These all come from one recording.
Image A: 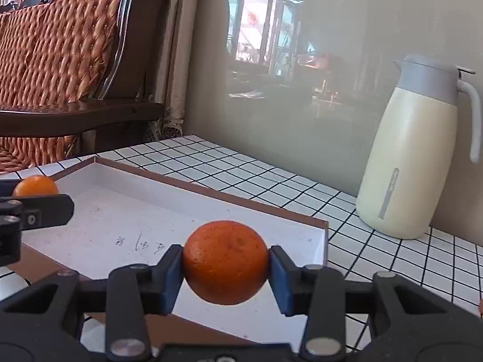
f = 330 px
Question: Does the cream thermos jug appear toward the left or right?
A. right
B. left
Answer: A. right

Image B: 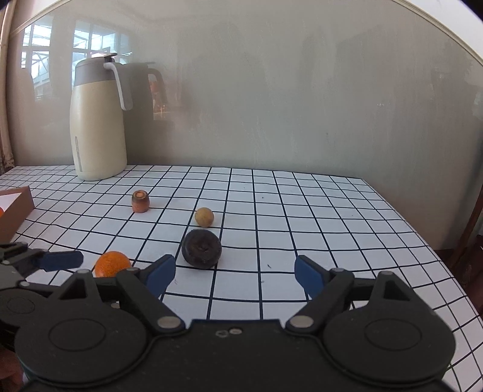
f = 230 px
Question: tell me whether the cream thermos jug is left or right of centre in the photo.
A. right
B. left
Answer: B. left

